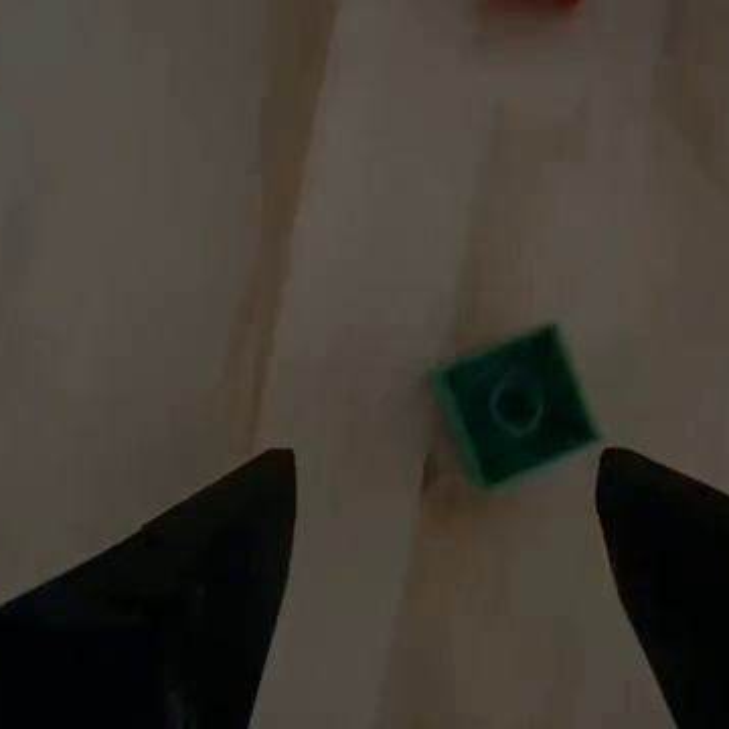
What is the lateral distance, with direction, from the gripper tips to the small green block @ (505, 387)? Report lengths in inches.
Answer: Right: 0.6 in.
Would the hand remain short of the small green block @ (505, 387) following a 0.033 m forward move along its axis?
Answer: Yes.
